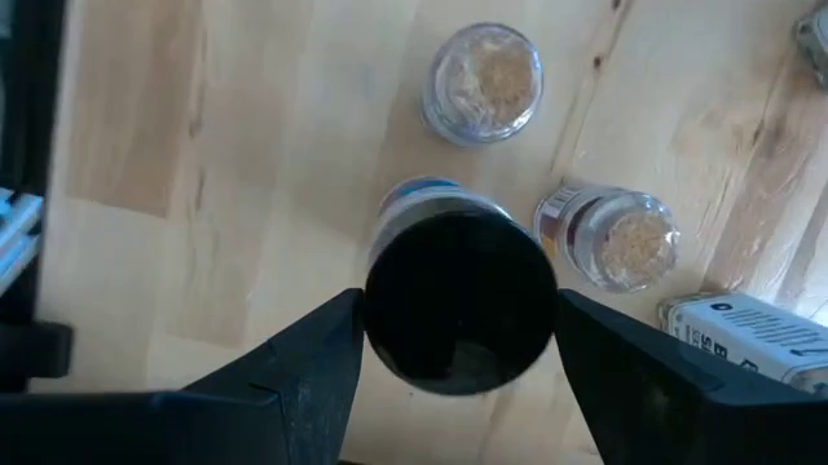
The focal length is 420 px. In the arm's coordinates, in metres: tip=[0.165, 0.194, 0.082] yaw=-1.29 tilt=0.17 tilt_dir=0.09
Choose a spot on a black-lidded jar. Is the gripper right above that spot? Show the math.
Black-lidded jar: at (461, 301)
Where the gripper would land: (462, 306)
Offset right in the picture ≈ -0.001 m
Offset up in the picture ≈ 0.004 m
Picture right, in the arm's axes = (cos(yaw), sin(yaw)) = (cos(-1.29), sin(-1.29)) = (0.277, -0.961)
Picture up, in the arm's axes = (-sin(yaw), cos(yaw)) = (0.961, 0.277)
Move = offset right * picture right + offset up * picture up = -0.001 * (0.277, -0.961) + 0.004 * (0.961, 0.277) = (0.004, 0.002) m
Goal = tip + move = (0.165, 0.194) + (0.004, 0.002) = (0.169, 0.196) m
Distance to move = sqrt(0.004^2 + 0.002^2) = 0.004 m
Lined up (within 0.02 m)? 0.004 < 0.02, so yes
